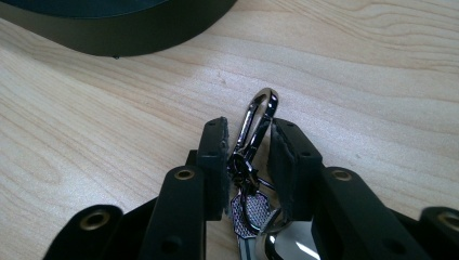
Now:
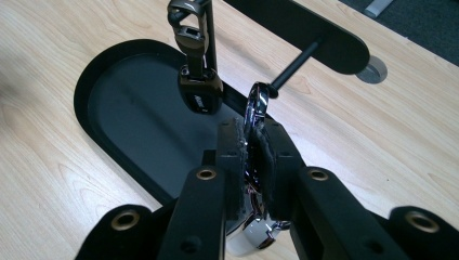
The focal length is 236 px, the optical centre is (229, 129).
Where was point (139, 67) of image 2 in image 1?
out of view
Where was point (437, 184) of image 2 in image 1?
out of view
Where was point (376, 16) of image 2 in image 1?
out of view
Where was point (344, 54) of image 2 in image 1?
moved
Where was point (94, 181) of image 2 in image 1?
out of view
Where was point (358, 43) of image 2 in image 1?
moved
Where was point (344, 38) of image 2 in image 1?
moved
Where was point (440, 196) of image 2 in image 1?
out of view
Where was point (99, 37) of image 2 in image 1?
out of view
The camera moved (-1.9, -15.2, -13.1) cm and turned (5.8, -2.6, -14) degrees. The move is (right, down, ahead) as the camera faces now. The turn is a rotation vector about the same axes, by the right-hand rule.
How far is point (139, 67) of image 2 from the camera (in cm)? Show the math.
Same point in image 1: out of view, so can't triangulate
Estimated depth: about 33.2 cm
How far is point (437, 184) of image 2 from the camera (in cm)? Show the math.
Same point in image 1: out of view, so can't triangulate
Estimated depth: about 28.1 cm
